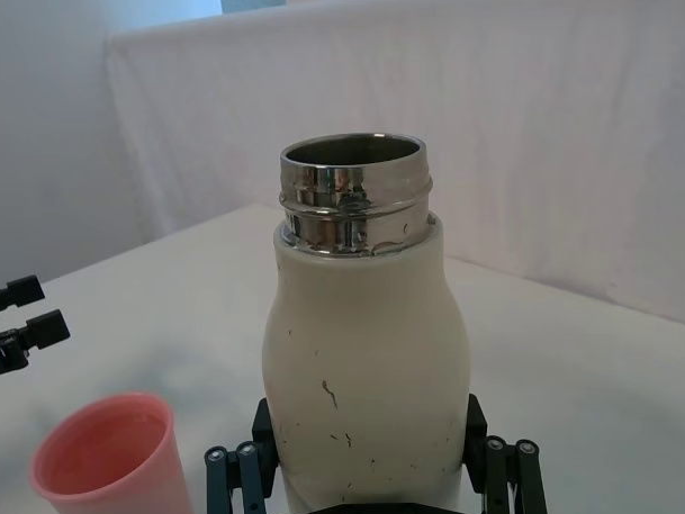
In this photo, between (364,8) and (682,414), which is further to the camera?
(364,8)

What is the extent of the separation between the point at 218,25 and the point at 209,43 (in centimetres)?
3.6

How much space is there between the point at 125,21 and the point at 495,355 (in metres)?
0.936

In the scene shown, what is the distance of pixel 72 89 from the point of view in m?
0.852

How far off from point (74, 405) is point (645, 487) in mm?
428

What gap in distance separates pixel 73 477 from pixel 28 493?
0.102 m

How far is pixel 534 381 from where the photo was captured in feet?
1.162

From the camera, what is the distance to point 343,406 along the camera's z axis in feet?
0.398

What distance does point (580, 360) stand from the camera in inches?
14.68

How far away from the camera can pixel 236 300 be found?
1.674 ft

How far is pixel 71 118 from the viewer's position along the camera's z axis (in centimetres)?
86.2

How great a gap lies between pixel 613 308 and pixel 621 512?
23.4 cm

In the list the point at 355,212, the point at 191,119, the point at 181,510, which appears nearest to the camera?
the point at 355,212

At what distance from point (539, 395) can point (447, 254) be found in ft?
0.806

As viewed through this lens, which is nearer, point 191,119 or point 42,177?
point 191,119

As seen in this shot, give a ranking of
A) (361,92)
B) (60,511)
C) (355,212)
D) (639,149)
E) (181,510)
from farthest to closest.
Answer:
(361,92) → (639,149) → (181,510) → (60,511) → (355,212)

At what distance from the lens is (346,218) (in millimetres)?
108

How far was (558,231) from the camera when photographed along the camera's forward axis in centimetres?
44.8

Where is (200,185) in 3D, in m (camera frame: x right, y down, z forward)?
(-0.271, -0.137, 0.855)

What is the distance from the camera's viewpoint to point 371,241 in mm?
110

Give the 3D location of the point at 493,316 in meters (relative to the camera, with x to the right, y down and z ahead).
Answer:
(0.152, 0.060, 0.443)

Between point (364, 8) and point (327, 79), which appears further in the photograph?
point (327, 79)

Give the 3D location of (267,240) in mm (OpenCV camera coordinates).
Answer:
(-111, -25, 658)
